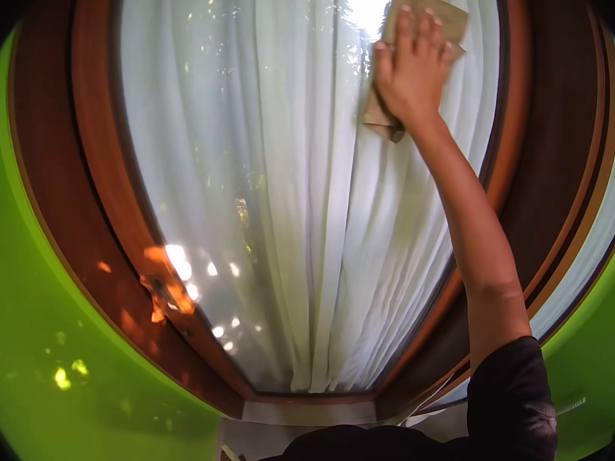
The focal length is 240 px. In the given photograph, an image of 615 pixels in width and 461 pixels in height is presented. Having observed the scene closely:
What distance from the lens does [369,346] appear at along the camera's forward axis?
751 mm

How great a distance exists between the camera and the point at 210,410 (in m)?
0.975

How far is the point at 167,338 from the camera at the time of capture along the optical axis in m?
0.557

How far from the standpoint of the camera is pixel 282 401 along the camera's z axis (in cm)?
113.4

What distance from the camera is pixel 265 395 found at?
1118mm

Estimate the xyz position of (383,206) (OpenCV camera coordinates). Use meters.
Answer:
(0.127, -0.041, 0.386)

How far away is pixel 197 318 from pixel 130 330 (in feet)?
0.660

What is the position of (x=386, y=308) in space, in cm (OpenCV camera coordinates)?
(20.7, 20.5, 57.9)

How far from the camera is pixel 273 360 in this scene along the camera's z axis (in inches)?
36.11

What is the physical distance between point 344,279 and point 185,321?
44.5 centimetres

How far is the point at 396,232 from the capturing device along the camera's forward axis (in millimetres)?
429

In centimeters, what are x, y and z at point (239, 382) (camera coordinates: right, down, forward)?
(-32.6, 71.3, 91.6)

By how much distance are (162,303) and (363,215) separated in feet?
1.835

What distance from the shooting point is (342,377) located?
37.91 inches

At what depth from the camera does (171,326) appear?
1.921 ft

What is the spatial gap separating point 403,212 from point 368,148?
0.138 metres

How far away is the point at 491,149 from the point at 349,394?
1.297 metres
